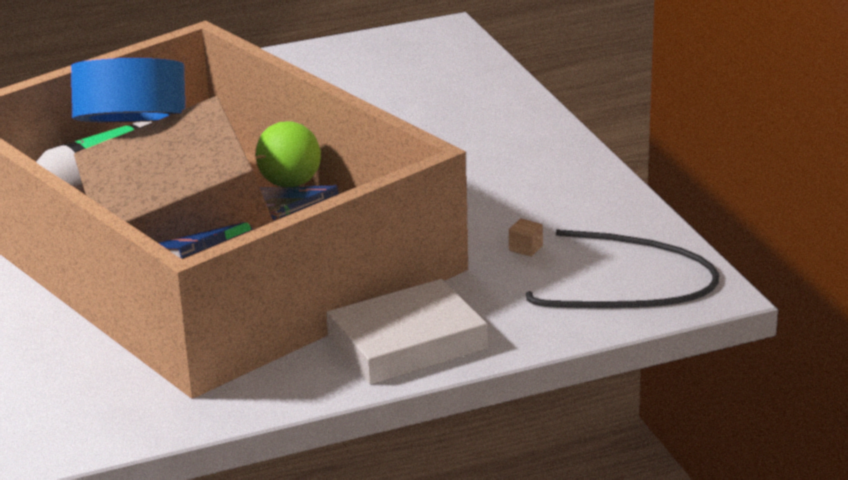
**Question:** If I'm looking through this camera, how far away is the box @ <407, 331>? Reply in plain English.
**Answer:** Roughly 1.51 m from the viewpoint.

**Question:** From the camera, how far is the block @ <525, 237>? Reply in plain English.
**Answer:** I'd estimate 1.65 m.

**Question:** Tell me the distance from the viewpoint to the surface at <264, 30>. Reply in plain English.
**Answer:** 3.81 m, roughly.

